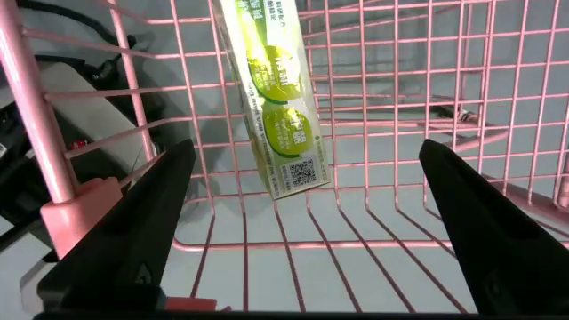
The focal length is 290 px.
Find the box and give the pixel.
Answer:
(276, 98)

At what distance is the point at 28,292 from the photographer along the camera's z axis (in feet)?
2.17

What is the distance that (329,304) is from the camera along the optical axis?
933mm
